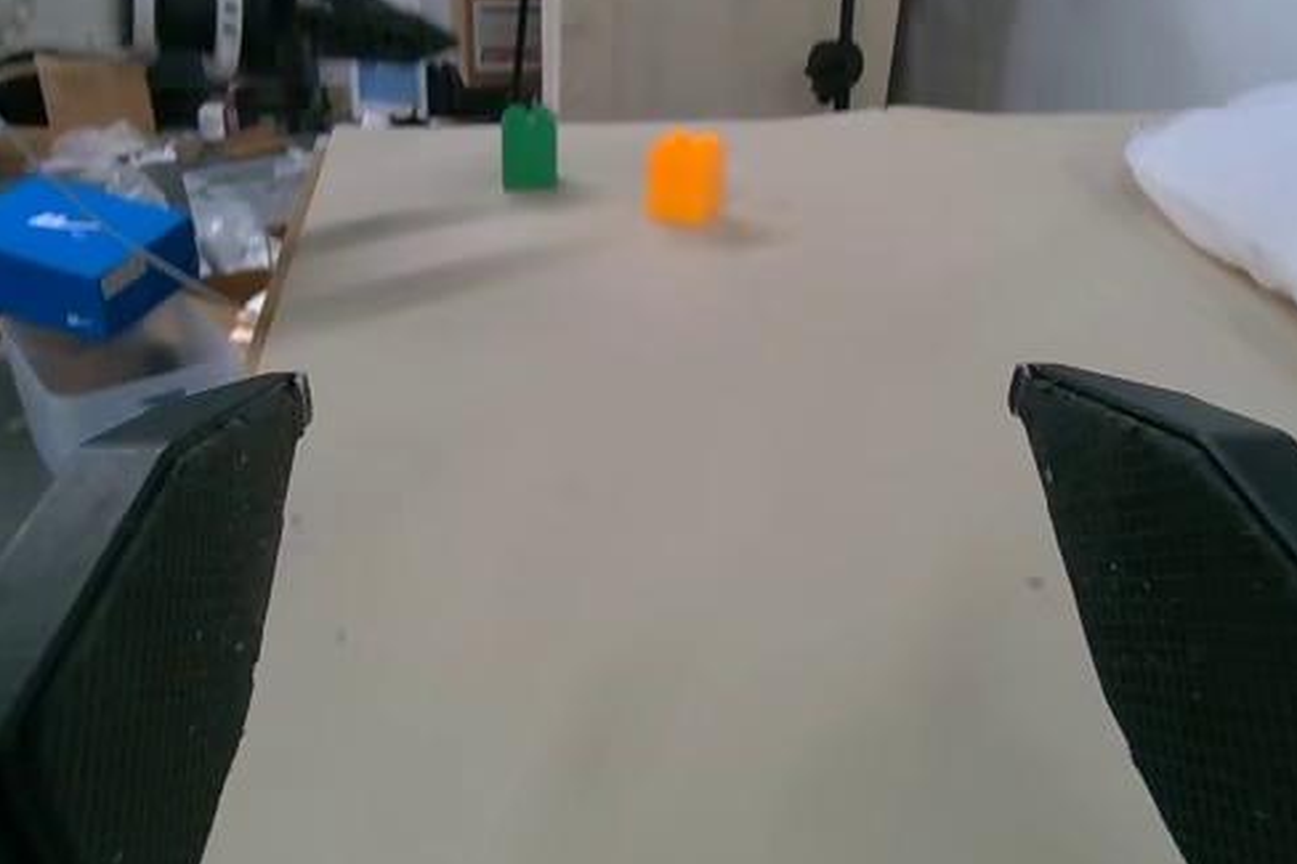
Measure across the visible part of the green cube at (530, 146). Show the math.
True span ≈ 4.6 cm
Edges: (530, 107), (530, 190)
Apparent span = 190 - 107 = 83 px
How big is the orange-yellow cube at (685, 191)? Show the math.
True span ≈ 4.6 cm
Edges: (683, 224), (690, 134)
Apparent span = √((690 - 683)² + (224 - 134)²) = 90 px
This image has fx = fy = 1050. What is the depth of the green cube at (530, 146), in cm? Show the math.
Distance = focal length · true span / apparent span = 1050 · 4.6 / 83 = 58.2 cm
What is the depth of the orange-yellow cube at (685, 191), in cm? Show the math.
Distance = focal length · true span / apparent span = 1050 · 4.6 / 90 = 53.7 cm
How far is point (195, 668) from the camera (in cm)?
7.5
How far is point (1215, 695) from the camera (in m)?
0.072
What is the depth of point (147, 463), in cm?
7.4
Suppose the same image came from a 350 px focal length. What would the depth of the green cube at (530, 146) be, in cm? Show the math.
Distance = focal length · true span / apparent span = 350 · 4.6 / 83 = 19.4 cm
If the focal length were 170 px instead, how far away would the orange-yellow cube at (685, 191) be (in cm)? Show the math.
Distance = focal length · true span / apparent span = 170 · 4.6 / 90 = 8.7 cm
